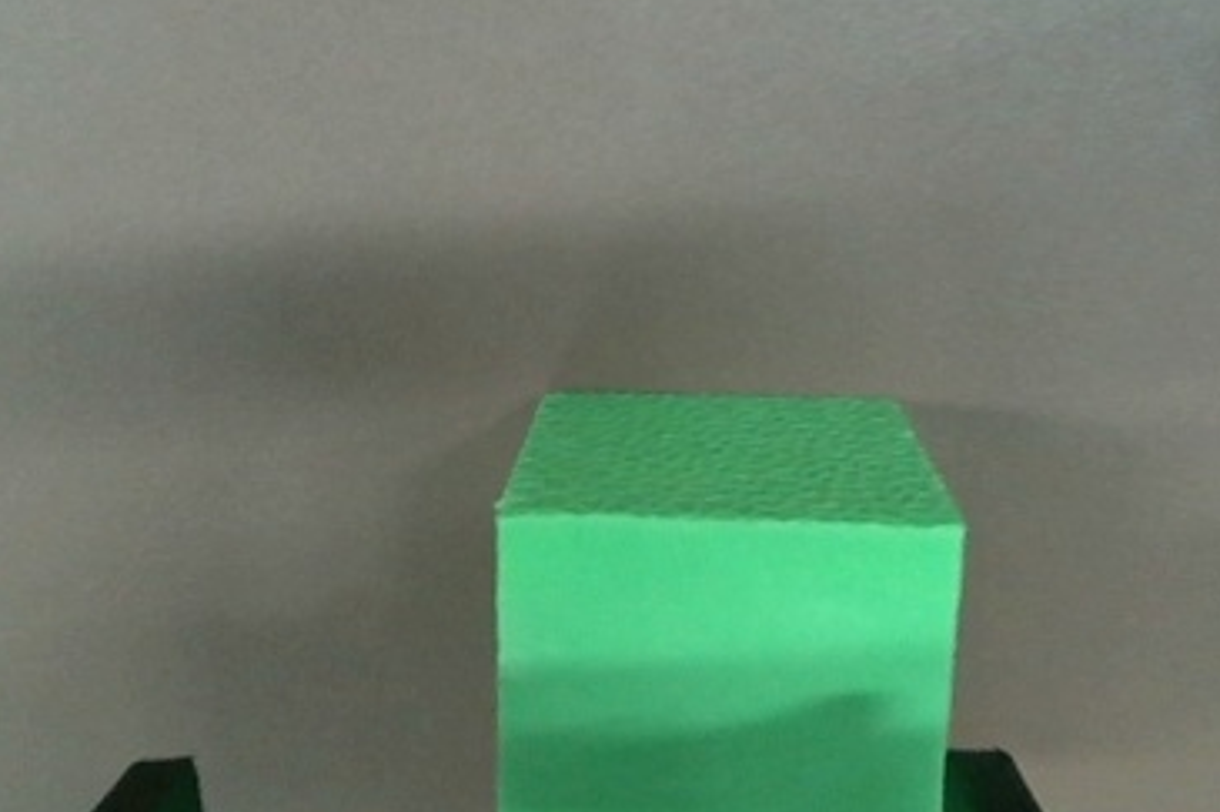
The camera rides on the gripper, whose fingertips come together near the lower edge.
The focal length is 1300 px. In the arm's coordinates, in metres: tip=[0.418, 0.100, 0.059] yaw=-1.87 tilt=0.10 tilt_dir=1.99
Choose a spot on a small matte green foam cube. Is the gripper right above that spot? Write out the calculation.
Small matte green foam cube: pixel (730, 573)
Spot straight below the gripper: (578, 768)
Offset right in the picture ≈ 0.020 m
Offset up in the picture ≈ 0.027 m
Picture right, in the arm's axes = (cos(yaw), sin(yaw)) = (cos(-1.87), sin(-1.87)) = (-0.295, -0.956)
Picture up, in the arm's axes = (-sin(yaw), cos(yaw)) = (0.956, -0.295)
Move = offset right × picture right + offset up × picture up = 0.020 × (-0.295, -0.956) + 0.027 × (0.956, -0.295) = (0.020, -0.027) m
New position = tip + move = (0.418, 0.100) + (0.020, -0.027) = (0.438, 0.073) m
Length of the move = √(0.020² + (-0.027)²) = 0.034 m
Lined up (within 0.02 m)? 0.034 ≥ 0.02, so no
